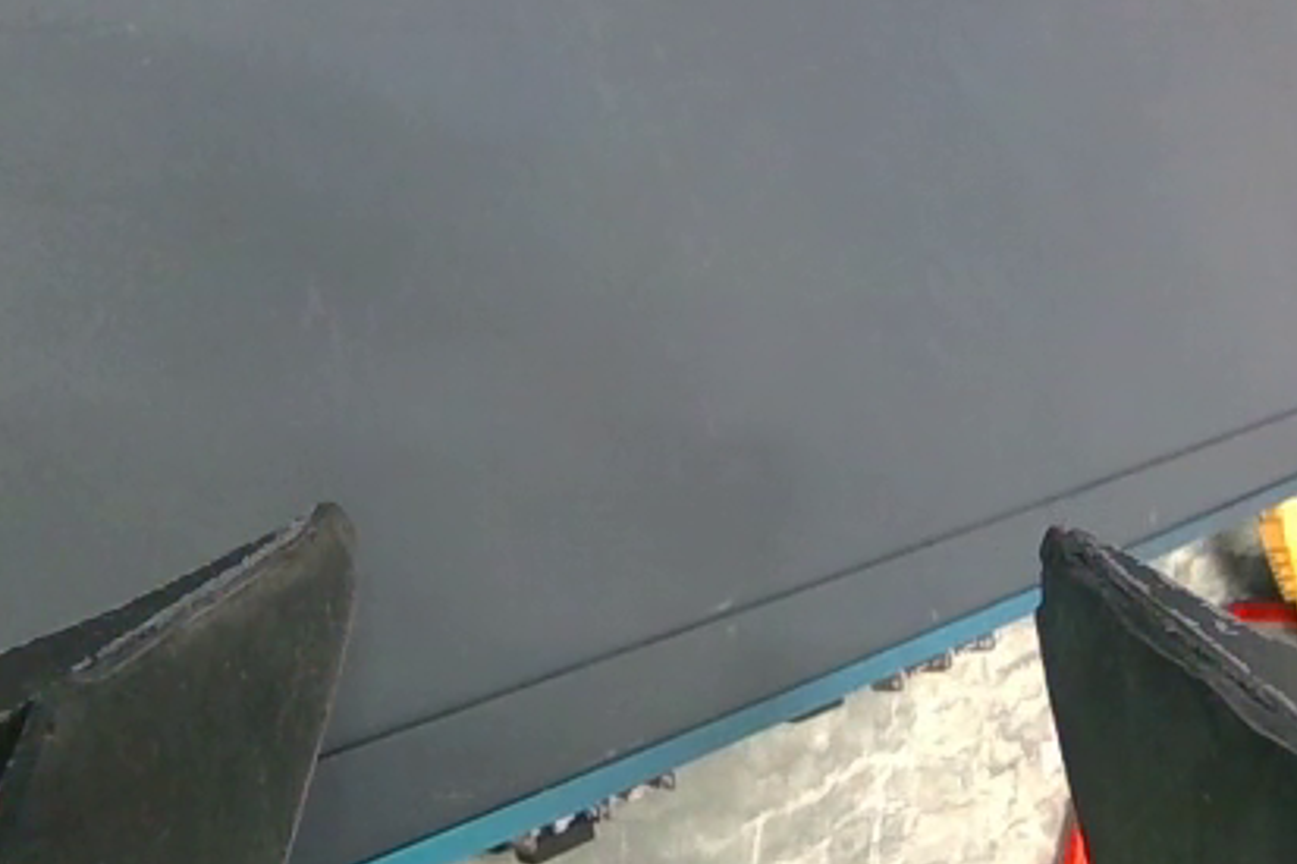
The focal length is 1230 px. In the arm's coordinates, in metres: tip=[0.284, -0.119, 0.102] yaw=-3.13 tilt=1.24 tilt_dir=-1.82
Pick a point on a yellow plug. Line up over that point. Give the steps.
Yellow plug: at (1286, 529)
Where the gripper would land: (514, 587)
Gap right in the picture: about 0.229 m
Gap up in the picture: about 0.035 m
Picture right, in the arm's axes = (cos(yaw), sin(yaw)) = (cos(-3.13), sin(-3.13)) = (-1.000, -0.012)
Picture up, in the arm's axes = (-sin(yaw), cos(yaw)) = (0.012, -1.000)
Move = gap right * picture right + gap up * picture up = 0.229 * (-1.000, -0.012) + 0.035 * (0.012, -1.000) = (-0.229, -0.038) m
New position = tip + move = (0.284, -0.119) + (-0.229, -0.038) = (0.055, -0.157) m
Distance to move = sqrt((-0.229)^2 + (-0.038)^2) = 0.232 m
Lined up already (within 0.02 m)? 0.232 >= 0.02, so no
